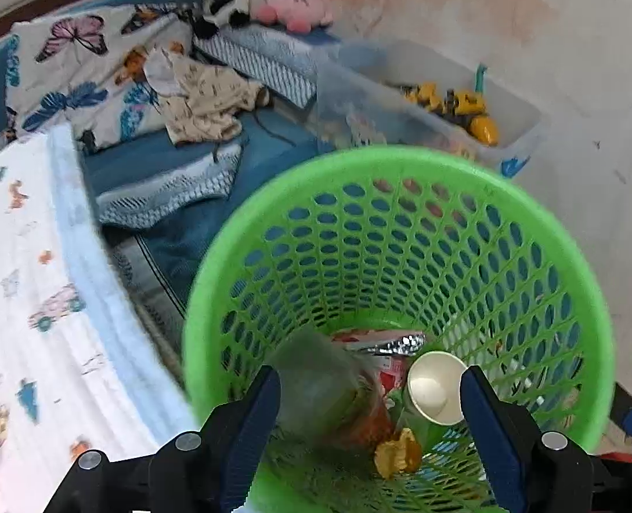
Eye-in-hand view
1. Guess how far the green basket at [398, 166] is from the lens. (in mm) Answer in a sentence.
The range from the camera to the green basket at [398, 166] is 255 mm.
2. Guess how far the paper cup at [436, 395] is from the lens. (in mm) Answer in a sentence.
The range from the camera to the paper cup at [436, 395] is 318 mm.
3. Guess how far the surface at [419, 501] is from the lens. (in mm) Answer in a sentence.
The range from the camera to the surface at [419, 501] is 194 mm.
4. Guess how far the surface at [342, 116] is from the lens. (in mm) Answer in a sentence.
The range from the camera to the surface at [342, 116] is 677 mm.
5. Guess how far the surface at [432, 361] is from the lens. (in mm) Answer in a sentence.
The range from the camera to the surface at [432, 361] is 326 mm.
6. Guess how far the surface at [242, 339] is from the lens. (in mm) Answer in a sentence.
The range from the camera to the surface at [242, 339] is 233 mm.
